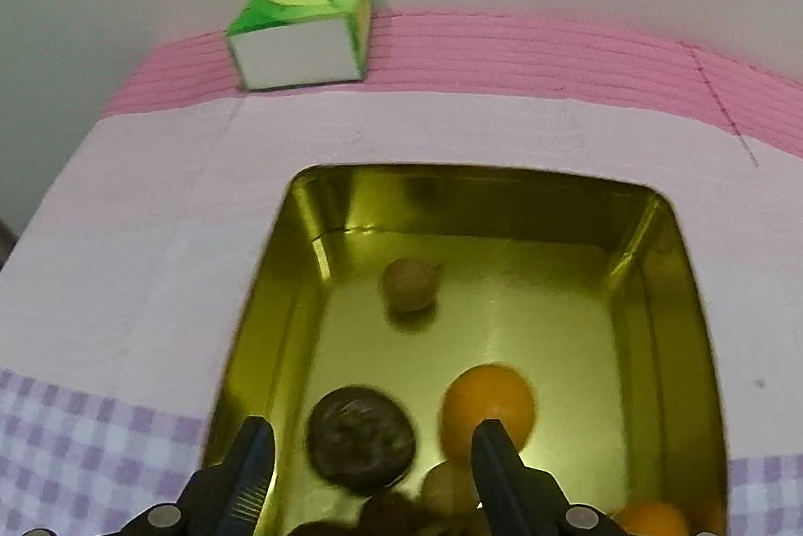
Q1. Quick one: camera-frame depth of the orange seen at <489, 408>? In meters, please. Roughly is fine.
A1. 0.15 m

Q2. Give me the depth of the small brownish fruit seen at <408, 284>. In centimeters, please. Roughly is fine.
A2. 19 cm

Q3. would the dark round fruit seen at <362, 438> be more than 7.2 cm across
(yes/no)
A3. no

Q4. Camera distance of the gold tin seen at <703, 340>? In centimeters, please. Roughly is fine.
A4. 13 cm

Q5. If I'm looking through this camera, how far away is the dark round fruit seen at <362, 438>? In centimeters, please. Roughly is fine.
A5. 16 cm

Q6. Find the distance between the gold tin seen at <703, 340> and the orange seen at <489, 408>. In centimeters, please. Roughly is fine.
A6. 9 cm

